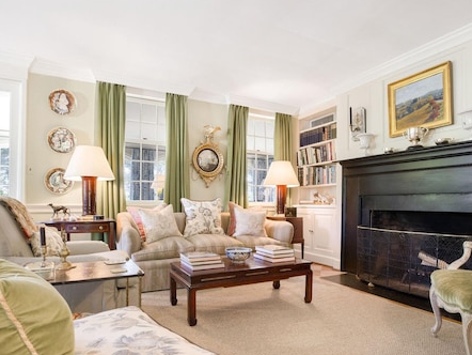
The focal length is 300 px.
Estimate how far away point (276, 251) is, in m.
2.697
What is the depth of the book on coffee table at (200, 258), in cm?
242.2
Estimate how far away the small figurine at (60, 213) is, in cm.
337.3
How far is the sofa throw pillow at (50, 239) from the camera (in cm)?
200.4
